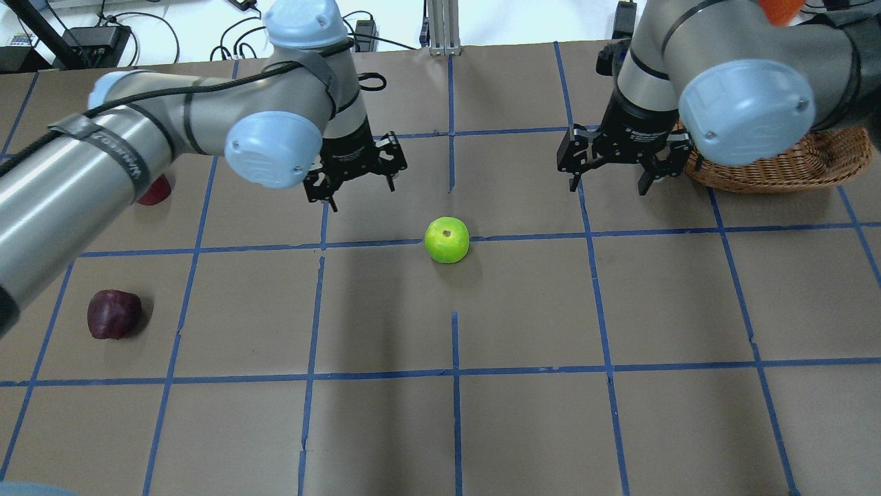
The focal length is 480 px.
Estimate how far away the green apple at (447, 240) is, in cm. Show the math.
Edges: (424, 240), (470, 240)
Actual size ≈ 7.9 cm
Apparent size = 470 − 424 = 46 px
Distance = focal length × actual size / apparent size = 480 × 7.9 / 46 = 82.4 cm
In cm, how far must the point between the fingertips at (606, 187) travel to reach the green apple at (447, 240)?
28.0
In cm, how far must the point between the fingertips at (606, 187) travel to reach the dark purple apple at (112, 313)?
80.1
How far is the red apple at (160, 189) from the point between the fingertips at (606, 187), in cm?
83.3
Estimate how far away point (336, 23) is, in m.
0.471
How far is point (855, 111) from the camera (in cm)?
34.6
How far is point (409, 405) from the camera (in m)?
0.769
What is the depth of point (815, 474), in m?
0.699
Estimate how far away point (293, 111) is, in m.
0.431
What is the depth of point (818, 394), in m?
0.745
